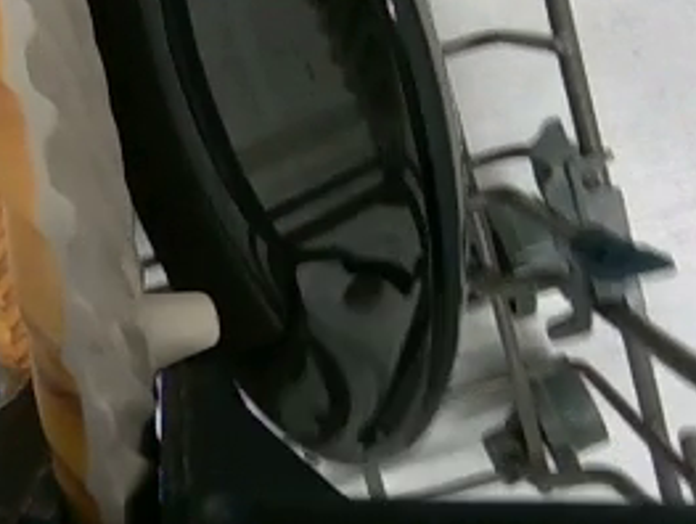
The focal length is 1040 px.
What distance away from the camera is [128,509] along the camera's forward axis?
9.8 centimetres

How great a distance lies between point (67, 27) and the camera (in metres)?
0.090

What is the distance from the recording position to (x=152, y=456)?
0.326 ft

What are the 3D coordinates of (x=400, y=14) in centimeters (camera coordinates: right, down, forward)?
(0.6, -2.9, 12.5)

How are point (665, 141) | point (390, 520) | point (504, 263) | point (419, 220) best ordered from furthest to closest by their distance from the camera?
point (665, 141)
point (504, 263)
point (419, 220)
point (390, 520)

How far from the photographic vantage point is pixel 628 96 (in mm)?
293

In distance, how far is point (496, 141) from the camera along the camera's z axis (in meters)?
0.291

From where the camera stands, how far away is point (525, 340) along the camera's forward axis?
299 millimetres

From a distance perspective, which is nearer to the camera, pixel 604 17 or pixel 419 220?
pixel 419 220

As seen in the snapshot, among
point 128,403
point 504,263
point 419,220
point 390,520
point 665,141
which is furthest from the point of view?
point 665,141

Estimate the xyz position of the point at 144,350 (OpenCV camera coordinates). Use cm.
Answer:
(-2.0, 0.8, 9.8)

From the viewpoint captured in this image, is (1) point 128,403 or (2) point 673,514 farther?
(1) point 128,403

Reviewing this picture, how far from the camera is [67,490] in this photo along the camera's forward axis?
0.093 m

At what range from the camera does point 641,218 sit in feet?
0.989

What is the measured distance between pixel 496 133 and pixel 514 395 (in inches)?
2.77

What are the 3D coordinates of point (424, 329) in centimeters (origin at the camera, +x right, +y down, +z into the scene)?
(1.0, 0.9, 14.8)

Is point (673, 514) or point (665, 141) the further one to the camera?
point (665, 141)

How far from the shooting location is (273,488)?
88 millimetres

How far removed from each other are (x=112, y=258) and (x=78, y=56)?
0.061 feet

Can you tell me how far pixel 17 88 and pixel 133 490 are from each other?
39 mm

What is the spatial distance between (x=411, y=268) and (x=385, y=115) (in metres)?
0.023

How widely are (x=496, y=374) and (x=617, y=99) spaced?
0.082 metres
